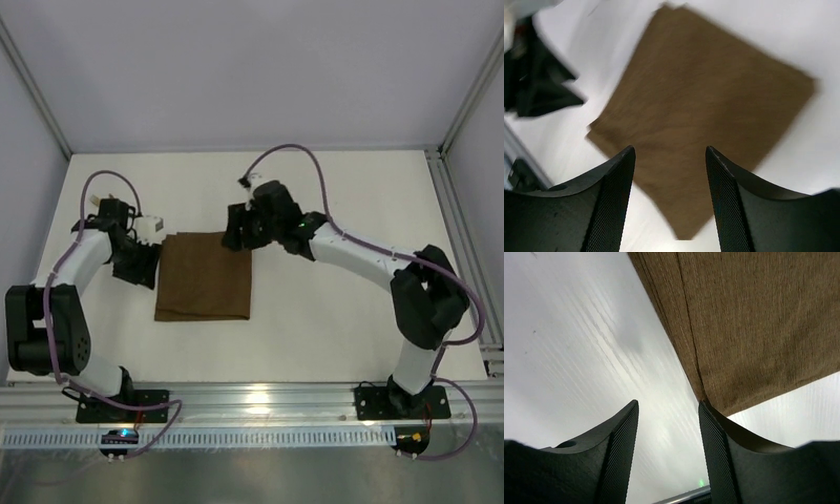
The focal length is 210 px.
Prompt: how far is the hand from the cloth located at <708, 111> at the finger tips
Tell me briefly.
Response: Distance is 13.1 cm.

